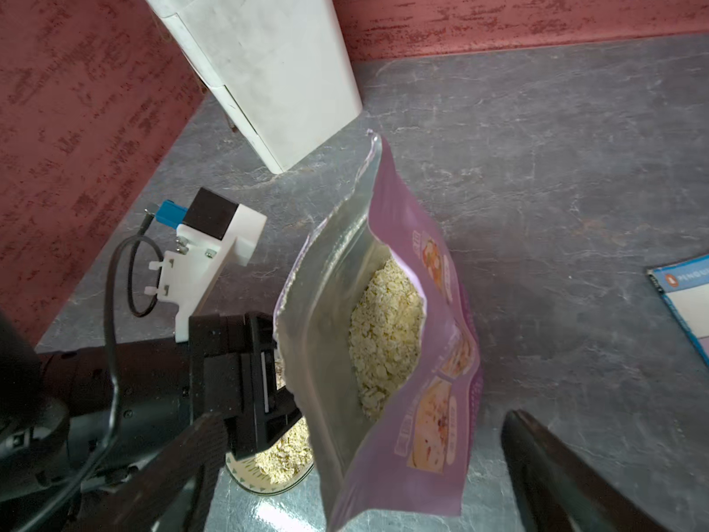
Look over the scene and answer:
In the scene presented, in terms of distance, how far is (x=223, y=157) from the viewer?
570 mm

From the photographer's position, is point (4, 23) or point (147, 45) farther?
point (147, 45)

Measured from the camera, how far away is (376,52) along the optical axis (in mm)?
578

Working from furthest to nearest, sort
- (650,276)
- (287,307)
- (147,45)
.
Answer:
(147,45) > (650,276) > (287,307)

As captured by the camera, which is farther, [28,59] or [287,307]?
[28,59]

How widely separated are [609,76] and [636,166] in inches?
5.75

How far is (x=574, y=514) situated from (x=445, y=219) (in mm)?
336

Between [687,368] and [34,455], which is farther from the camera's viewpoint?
[687,368]

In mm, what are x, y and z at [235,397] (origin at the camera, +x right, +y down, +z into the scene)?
(-56, 57, 142)

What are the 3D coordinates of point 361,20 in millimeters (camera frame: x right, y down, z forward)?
(13, -420, 538)

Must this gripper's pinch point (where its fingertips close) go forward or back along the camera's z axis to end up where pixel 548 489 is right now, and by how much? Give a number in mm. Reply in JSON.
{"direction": "back", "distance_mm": 20}

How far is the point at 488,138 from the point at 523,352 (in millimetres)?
273

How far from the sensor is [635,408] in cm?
25.2

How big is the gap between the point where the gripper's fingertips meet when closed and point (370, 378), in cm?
9.7

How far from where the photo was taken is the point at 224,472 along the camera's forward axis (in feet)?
1.076

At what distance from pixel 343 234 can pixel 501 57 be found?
0.505 m

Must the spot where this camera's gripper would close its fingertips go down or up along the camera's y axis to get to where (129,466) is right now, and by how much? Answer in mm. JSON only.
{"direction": "down", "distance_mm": 41}

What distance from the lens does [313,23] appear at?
0.383 metres

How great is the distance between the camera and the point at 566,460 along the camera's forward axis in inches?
2.83

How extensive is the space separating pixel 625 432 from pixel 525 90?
40.9cm

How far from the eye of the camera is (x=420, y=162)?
0.429 m

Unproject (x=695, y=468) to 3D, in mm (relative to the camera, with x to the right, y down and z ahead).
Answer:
(262, 144, 228)

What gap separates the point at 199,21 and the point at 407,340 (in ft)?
1.238

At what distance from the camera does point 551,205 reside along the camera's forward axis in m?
0.346

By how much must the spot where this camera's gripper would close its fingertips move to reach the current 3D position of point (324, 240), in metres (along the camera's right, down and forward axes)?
(-0.015, -0.059, 0.032)

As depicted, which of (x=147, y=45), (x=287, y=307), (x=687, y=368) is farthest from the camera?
(x=147, y=45)

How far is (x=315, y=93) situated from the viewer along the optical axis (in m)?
0.444
